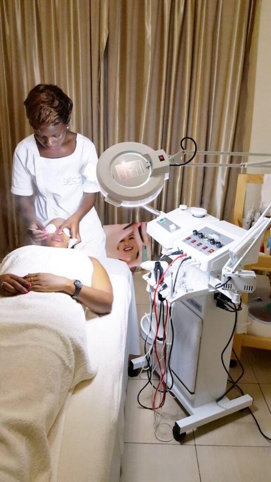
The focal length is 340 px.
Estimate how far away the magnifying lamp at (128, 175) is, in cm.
87.7
